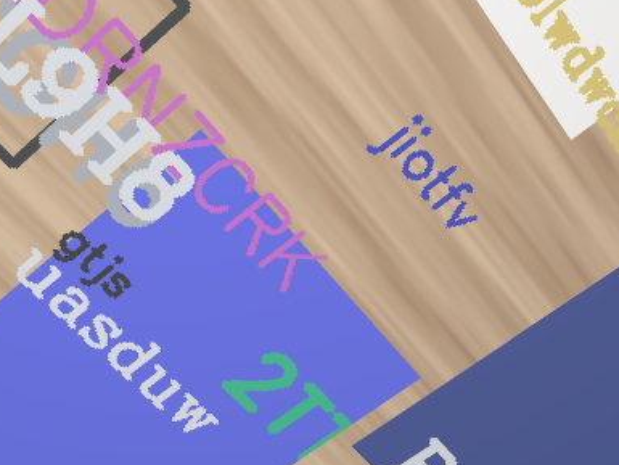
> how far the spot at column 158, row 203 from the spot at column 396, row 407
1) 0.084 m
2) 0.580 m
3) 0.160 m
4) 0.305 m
1)
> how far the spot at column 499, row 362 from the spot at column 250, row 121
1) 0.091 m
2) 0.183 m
1)
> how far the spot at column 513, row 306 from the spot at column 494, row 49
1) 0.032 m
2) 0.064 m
2)
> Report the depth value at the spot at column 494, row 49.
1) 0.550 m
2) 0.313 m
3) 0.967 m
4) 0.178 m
4)
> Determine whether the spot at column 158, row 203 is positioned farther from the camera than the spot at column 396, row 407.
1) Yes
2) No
2)
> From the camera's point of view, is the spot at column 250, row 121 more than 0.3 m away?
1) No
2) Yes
1)
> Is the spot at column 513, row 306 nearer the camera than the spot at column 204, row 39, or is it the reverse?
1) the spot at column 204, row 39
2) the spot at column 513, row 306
1)
